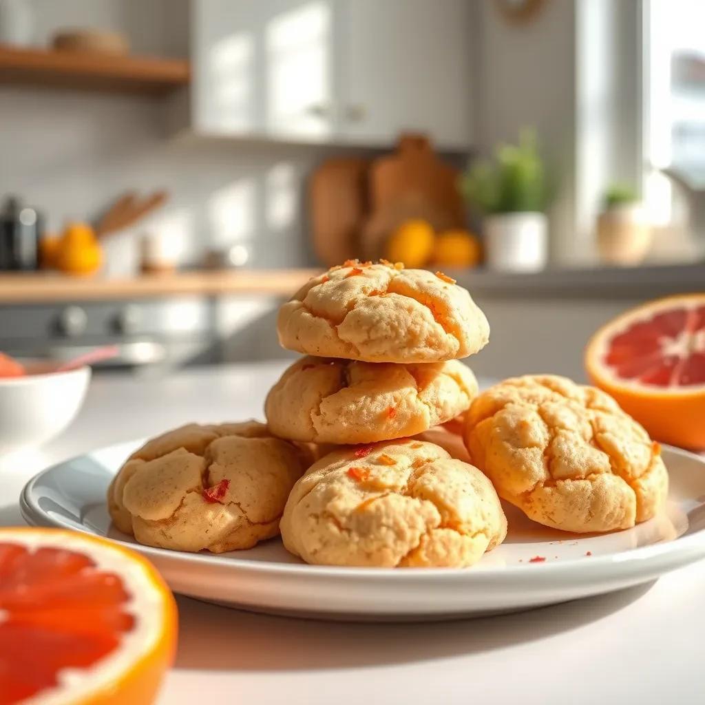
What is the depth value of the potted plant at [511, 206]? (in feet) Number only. 6.4
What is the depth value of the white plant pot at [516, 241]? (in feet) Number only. 6.4
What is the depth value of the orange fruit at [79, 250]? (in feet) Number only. 6.2
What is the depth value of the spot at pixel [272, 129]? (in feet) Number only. 6.5
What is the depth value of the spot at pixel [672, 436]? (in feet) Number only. 3.5
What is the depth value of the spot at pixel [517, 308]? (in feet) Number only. 5.9
